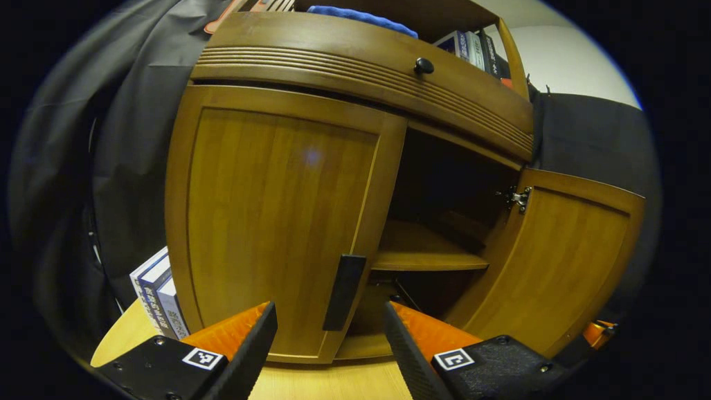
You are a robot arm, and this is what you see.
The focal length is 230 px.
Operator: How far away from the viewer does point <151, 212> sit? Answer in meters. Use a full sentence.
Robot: As far as I can tell, point <151, 212> is 0.429 m from the camera.
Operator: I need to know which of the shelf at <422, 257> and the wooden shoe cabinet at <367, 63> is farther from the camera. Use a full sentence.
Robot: Depth comparison of the shelf at <422, 257> and the wooden shoe cabinet at <367, 63>: the farther is the shelf.
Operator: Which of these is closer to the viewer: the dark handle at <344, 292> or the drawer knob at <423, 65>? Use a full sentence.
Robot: Between the dark handle at <344, 292> and the drawer knob at <423, 65>, the one that comes first in depth is the drawer knob.
